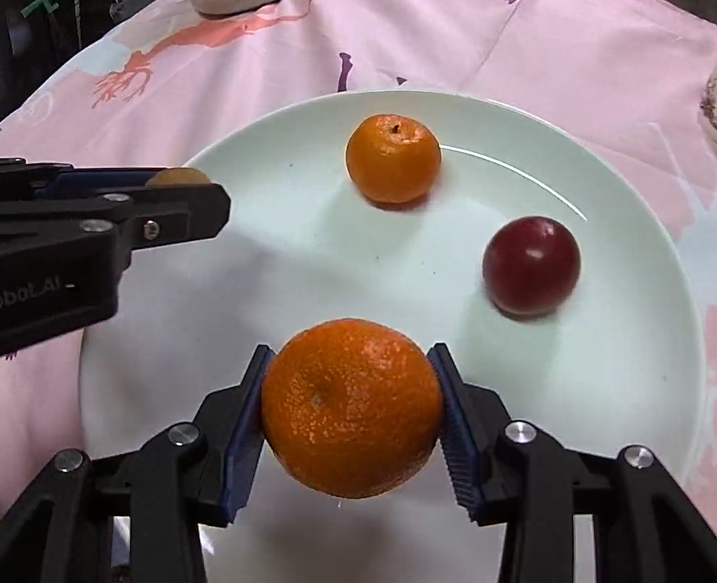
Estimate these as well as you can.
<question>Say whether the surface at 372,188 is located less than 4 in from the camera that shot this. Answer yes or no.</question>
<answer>No</answer>
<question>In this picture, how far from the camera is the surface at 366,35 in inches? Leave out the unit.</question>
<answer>11.4</answer>
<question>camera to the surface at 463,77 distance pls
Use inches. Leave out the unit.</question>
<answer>10.1</answer>
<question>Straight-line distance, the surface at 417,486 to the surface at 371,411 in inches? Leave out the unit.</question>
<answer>2.8</answer>
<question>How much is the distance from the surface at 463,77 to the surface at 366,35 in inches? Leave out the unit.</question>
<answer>3.8</answer>
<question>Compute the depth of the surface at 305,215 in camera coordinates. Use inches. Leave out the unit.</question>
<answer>7.8</answer>
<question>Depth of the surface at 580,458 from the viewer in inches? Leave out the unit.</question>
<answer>2.9</answer>
